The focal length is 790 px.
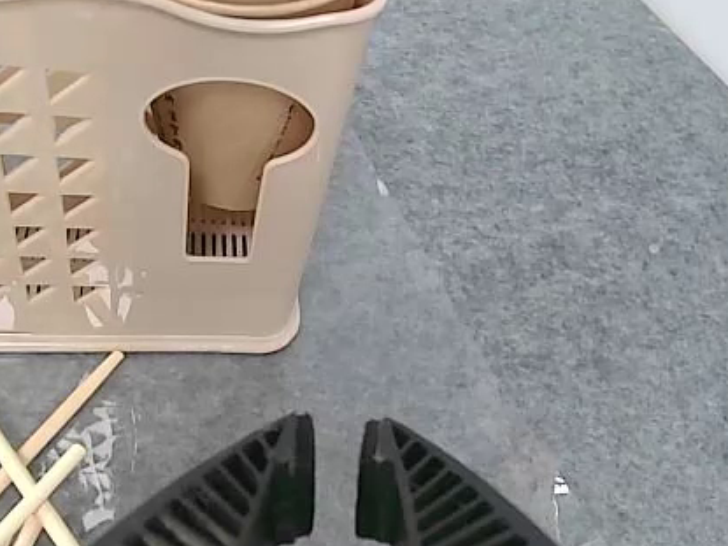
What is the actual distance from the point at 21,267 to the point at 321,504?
13.6 cm

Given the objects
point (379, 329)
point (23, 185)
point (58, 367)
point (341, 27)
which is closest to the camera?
point (341, 27)

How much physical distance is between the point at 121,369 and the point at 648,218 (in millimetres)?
299

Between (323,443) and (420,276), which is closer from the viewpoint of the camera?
(323,443)

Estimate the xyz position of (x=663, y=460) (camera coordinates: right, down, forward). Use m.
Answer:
(0.132, 0.082, 0.344)

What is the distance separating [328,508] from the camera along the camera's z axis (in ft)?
0.955

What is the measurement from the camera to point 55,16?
20.3 centimetres

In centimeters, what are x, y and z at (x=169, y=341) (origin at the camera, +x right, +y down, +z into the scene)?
(-7.8, 2.8, 31.9)

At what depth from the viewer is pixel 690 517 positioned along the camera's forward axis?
0.329 m

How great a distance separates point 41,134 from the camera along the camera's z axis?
23.3 cm

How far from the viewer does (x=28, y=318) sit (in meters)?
0.302

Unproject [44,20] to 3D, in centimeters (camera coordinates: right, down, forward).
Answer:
(-8.1, -6.4, 20.3)

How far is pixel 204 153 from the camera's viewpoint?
0.254 m

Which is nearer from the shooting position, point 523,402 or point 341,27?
point 341,27

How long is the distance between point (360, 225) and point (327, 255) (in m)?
0.027

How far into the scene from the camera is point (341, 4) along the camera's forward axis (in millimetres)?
224

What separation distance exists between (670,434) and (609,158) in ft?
0.609

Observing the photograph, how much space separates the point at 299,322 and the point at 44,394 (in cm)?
10.3

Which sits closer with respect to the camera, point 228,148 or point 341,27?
point 341,27

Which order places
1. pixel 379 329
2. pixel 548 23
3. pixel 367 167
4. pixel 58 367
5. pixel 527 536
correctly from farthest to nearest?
pixel 548 23 > pixel 367 167 > pixel 379 329 > pixel 58 367 > pixel 527 536

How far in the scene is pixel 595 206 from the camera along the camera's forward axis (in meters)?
0.444

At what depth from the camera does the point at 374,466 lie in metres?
0.120

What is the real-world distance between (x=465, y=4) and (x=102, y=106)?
1.217 ft
